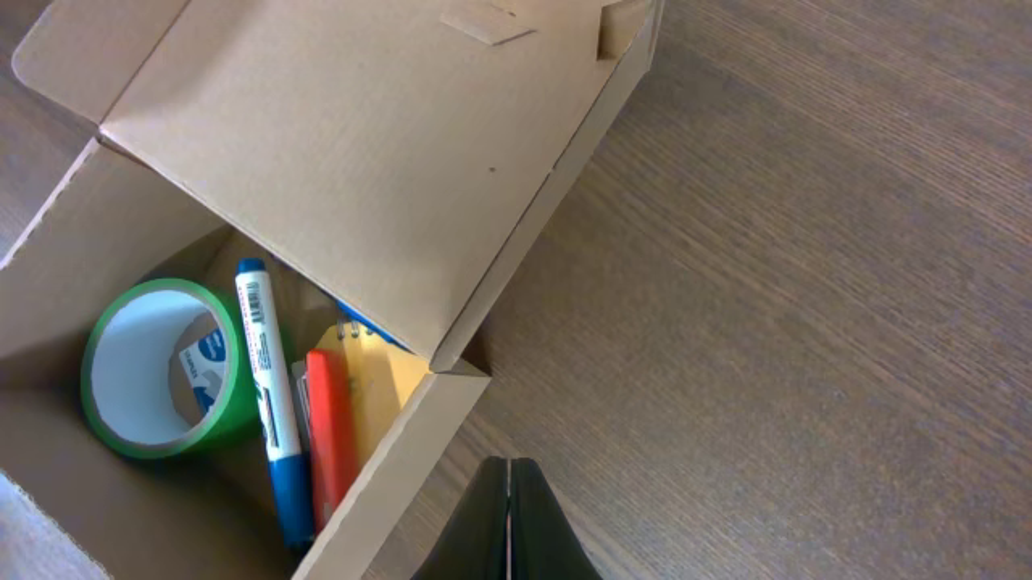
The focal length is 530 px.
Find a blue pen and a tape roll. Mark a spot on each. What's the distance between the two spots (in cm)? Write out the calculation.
Blue pen: at (287, 461), depth ~ 24.5 cm
Tape roll: at (137, 424), depth ~ 27.1 cm
Gap across the image ~ 9.1 cm
Depth gap = 27.1 - 24.5 = 2.6 cm
Distance = sqrt(gap across the image**2 + depth gap**2) = sqrt(9.1**2 + 2.6**2) = 9.5 cm
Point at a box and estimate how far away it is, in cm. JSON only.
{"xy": [357, 136], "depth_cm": 20.8}
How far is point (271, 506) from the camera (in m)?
0.285
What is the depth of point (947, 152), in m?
0.267
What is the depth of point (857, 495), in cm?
24.6
